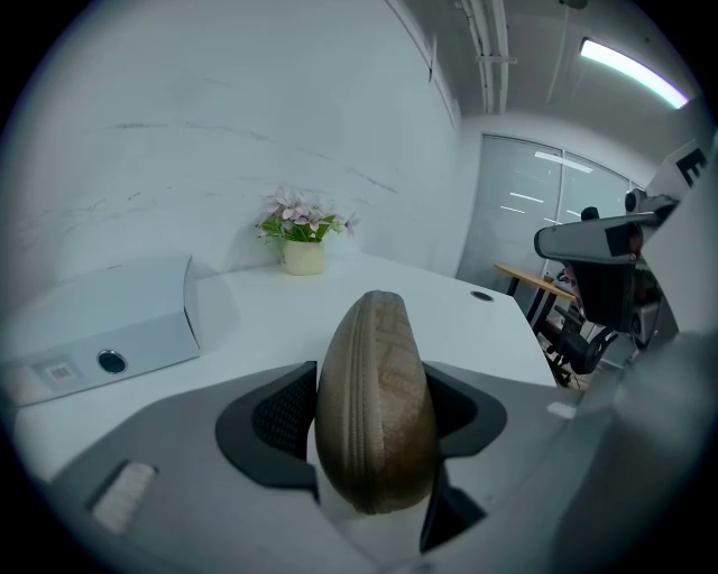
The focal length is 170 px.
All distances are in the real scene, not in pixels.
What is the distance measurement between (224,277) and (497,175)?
2.519 meters

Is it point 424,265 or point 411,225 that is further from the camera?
point 424,265

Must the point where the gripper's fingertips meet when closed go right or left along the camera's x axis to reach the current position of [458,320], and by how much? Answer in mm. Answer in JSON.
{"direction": "right", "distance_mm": 168}

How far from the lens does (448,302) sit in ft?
1.124

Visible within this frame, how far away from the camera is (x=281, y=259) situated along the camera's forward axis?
0.432 m

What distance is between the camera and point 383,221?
0.780 metres

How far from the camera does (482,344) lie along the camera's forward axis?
21.5 cm

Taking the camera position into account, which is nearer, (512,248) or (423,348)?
(423,348)

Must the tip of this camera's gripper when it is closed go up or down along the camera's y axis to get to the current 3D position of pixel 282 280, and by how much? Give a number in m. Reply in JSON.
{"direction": "up", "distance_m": 0.061}

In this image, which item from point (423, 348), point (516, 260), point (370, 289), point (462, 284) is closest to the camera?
point (423, 348)

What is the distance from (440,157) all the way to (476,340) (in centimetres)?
154.1

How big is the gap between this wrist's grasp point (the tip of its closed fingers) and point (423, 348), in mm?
123

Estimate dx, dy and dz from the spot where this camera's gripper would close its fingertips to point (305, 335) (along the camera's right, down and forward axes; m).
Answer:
(-0.075, 0.010, 0.089)

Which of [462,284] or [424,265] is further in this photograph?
[424,265]

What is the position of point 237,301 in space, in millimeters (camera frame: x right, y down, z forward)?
(-198, 26, 238)

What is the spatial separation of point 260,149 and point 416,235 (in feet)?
3.703

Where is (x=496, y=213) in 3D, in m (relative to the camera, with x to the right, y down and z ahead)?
(1.582, -0.829, 1.573)

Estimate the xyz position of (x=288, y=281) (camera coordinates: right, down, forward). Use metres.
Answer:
(-0.147, -0.006, 0.334)

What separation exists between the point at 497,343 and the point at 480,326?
4.8cm

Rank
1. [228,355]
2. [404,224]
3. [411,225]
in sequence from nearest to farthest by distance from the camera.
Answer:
[228,355] → [404,224] → [411,225]

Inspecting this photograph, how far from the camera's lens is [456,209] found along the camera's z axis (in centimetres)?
179.4

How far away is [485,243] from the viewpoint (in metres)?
1.738

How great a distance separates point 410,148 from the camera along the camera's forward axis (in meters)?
0.752

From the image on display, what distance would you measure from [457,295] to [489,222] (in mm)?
1950

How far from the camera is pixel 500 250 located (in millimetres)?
1648

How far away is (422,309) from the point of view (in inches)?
11.80

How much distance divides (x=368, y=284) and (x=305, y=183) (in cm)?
32.4
